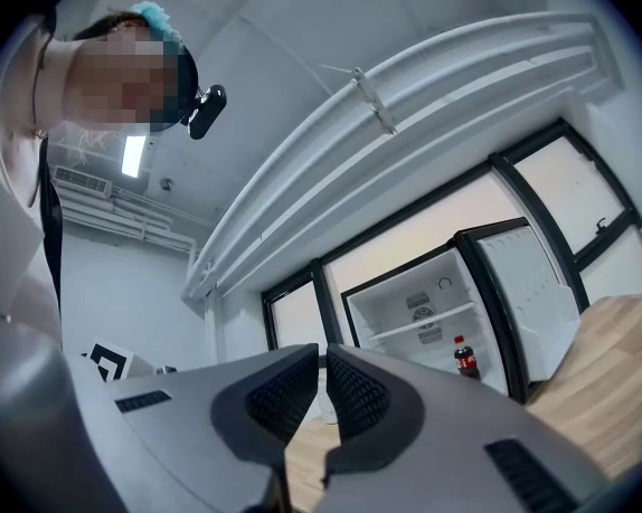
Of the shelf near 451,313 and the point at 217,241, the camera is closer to the shelf near 451,313.
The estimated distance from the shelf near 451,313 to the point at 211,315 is 8.2 feet.
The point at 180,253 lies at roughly 7.2 feet from the camera.
